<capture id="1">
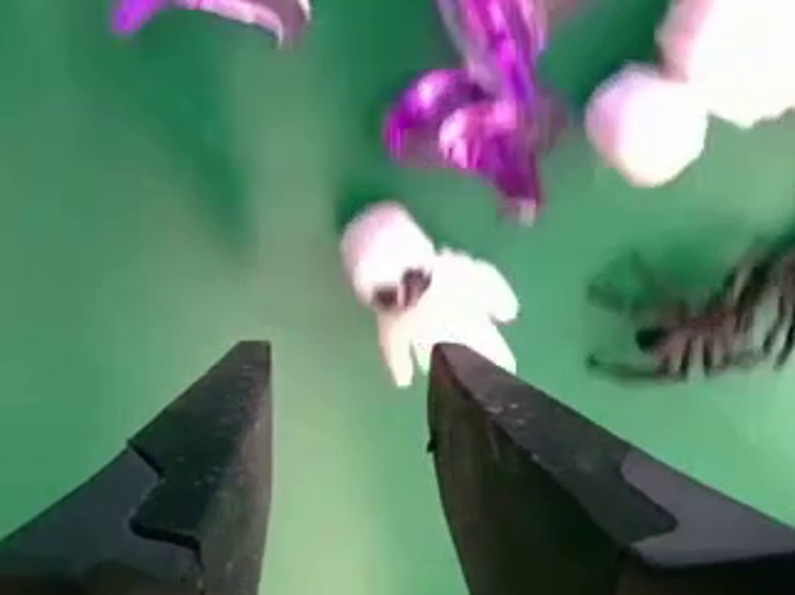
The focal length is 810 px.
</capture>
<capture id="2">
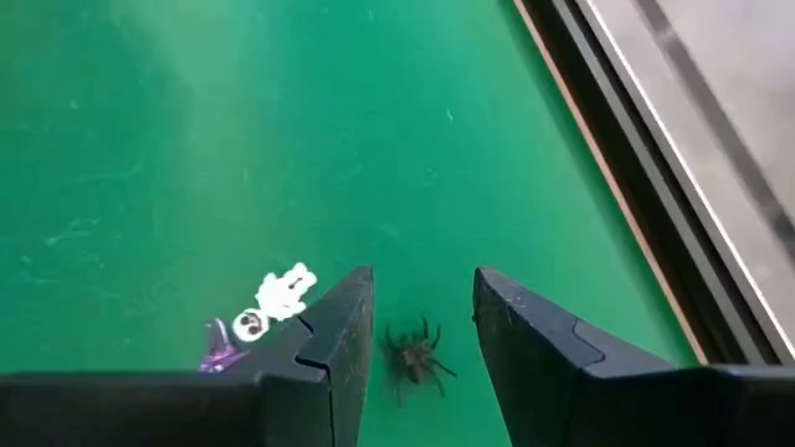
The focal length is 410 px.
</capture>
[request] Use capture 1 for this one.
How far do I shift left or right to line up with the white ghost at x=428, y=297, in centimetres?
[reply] right by 0.9
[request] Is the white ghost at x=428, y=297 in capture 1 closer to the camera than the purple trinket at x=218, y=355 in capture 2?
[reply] yes
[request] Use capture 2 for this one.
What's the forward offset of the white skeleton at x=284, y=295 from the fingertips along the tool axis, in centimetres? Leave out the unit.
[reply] 4.5
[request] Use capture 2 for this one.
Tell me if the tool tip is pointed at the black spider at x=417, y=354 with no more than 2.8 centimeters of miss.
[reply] no
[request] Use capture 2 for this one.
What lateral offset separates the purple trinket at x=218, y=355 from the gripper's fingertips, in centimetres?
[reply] left by 7.9
